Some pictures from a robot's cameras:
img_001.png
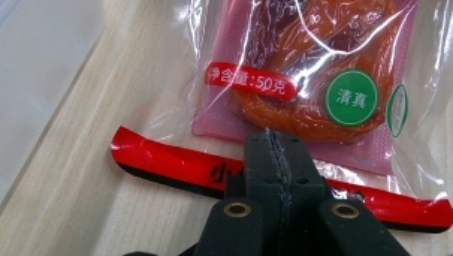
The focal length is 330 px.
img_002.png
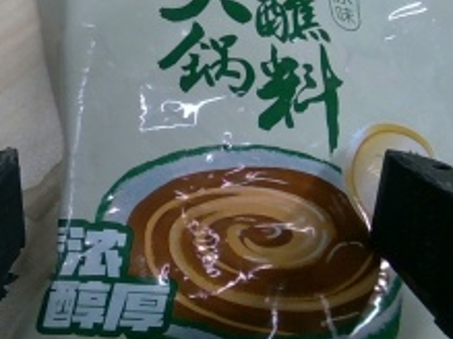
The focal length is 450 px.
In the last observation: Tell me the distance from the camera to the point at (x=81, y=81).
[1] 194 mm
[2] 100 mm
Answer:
[2] 100 mm
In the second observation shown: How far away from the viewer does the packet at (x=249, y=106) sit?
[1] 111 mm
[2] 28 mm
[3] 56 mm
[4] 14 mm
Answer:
[1] 111 mm
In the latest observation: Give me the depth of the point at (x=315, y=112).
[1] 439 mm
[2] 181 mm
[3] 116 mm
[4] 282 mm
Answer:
[3] 116 mm
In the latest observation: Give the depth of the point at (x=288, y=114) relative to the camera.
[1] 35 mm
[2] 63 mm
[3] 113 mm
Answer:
[3] 113 mm
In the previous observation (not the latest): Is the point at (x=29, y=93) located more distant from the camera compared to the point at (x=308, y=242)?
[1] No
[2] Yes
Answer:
[2] Yes
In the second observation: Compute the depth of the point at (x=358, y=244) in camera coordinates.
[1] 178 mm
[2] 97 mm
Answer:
[2] 97 mm
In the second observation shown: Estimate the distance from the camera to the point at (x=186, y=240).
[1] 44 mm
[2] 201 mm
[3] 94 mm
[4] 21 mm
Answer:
[3] 94 mm
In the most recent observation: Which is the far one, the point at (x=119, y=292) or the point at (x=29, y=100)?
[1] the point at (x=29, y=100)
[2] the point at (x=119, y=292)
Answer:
[1] the point at (x=29, y=100)
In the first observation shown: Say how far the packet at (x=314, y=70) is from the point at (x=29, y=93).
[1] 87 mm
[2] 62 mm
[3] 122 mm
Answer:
[1] 87 mm
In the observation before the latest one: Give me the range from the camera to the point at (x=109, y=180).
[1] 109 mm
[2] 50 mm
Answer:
[1] 109 mm
